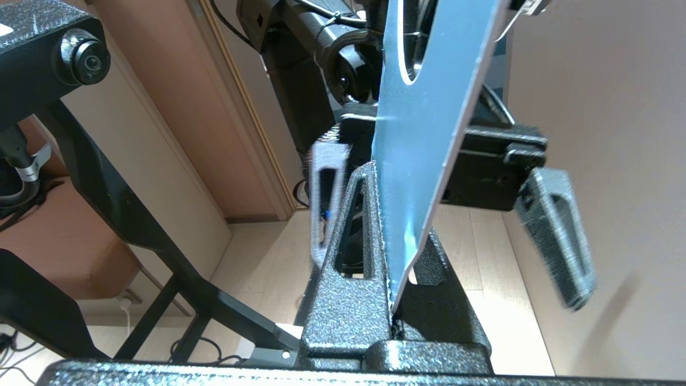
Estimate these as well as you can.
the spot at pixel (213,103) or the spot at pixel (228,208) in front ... spot at pixel (213,103)
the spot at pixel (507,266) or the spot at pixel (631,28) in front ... spot at pixel (631,28)
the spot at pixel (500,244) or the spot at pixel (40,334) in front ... spot at pixel (40,334)
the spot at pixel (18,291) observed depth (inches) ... 9.0
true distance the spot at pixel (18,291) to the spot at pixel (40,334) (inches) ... 1.5
